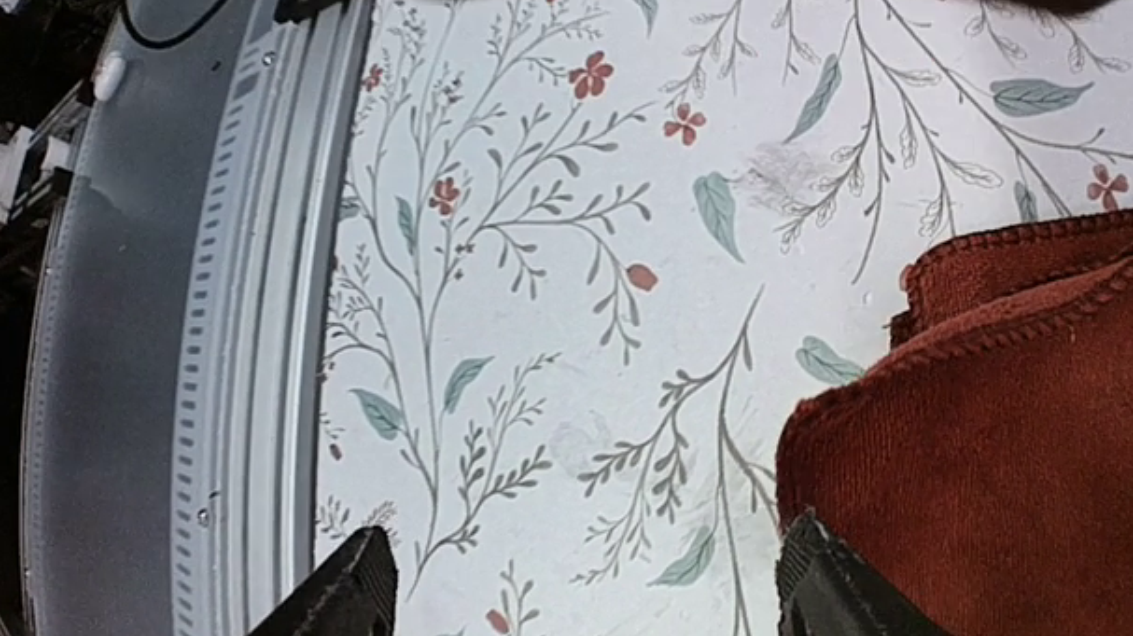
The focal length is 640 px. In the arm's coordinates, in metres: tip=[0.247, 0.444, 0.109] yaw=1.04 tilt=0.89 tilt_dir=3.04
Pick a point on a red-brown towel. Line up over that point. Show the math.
Red-brown towel: at (993, 469)
Where the gripper would land: (734, 504)
Offset right in the image ≈ 0.074 m
Offset up in the image ≈ 0.004 m
Image right, in the arm's axes = (cos(yaw), sin(yaw)) = (cos(1.04), sin(1.04)) = (0.506, 0.862)
Image up, in the arm's axes = (-sin(yaw), cos(yaw)) = (-0.862, 0.506)
Move = offset right × image right + offset up × image up = 0.074 × (0.506, 0.862) + 0.004 × (-0.862, 0.506) = (0.034, 0.066) m
New position = tip + move = (0.247, 0.444) + (0.034, 0.066) = (0.281, 0.510) m
Distance to move = √(0.034² + 0.066²) = 0.074 m
Already lined up (within 0.02 m)? 0.074 ≥ 0.02, so no
